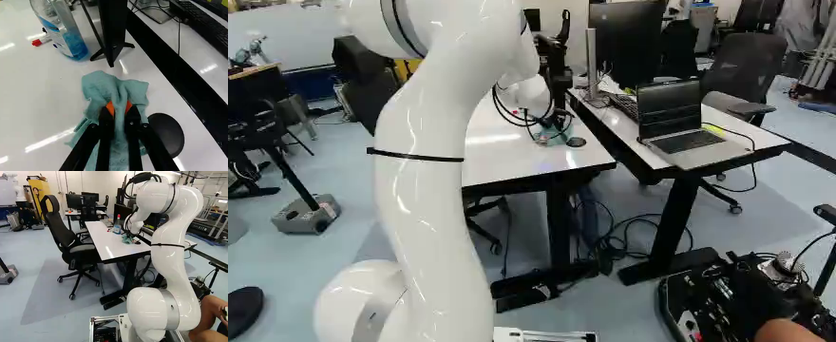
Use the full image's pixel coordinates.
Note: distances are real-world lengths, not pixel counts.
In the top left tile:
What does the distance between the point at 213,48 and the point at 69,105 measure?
1.622 feet

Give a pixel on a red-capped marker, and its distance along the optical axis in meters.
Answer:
[37,41], 0.316 meters

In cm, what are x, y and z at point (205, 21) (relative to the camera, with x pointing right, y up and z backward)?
(34.1, 24.0, -30.2)

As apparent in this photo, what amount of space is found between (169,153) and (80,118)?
20.4 cm

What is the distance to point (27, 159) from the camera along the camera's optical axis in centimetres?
17.3

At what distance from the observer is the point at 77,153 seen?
0.089m

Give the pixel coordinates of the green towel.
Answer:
[99,85]

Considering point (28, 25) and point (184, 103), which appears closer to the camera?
point (184, 103)

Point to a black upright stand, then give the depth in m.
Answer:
[113,30], 0.151 m

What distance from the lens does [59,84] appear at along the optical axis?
0.251 metres

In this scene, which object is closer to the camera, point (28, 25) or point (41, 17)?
point (41, 17)

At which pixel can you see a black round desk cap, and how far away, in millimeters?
[166, 134], 179 millimeters

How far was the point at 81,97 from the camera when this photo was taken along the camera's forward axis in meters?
0.229

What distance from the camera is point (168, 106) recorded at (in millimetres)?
208

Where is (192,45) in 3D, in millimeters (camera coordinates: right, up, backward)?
(272, 140, -289)

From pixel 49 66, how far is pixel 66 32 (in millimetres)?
129

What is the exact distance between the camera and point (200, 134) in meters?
0.176

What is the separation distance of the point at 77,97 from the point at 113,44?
6.13 inches

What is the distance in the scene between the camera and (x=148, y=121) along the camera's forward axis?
0.193m

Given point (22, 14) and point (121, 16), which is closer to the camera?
point (121, 16)

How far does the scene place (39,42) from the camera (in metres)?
0.319
